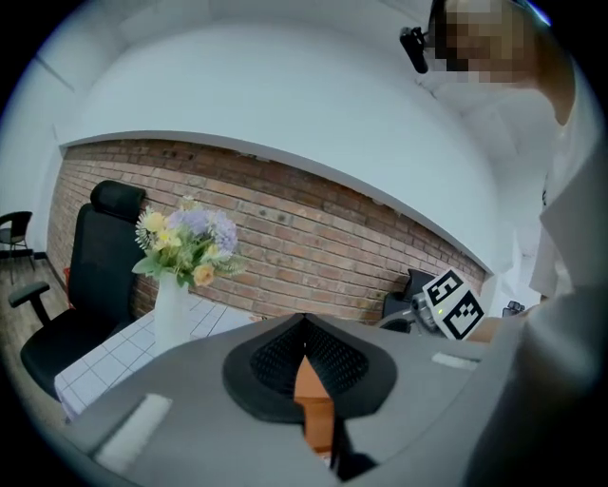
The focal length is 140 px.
From where the camera stands, is the point at [341, 232] or the point at [341, 324] closer? The point at [341, 324].
Which one's nearer, the point at [315, 191] or the point at [228, 272]? The point at [228, 272].
Need the camera-distance difference: the point at [263, 268] minus the point at [194, 347]. Roughly 56 cm.
